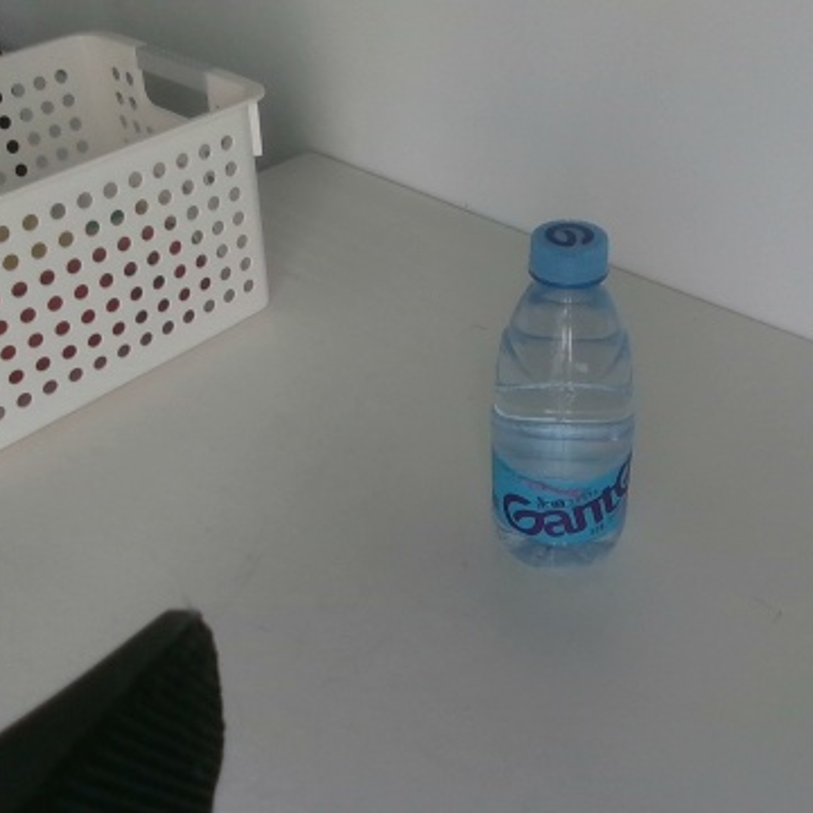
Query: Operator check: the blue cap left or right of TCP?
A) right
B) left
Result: A) right
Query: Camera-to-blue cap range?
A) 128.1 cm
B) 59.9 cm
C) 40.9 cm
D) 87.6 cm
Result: C) 40.9 cm
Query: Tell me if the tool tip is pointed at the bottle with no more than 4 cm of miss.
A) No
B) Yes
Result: A) No
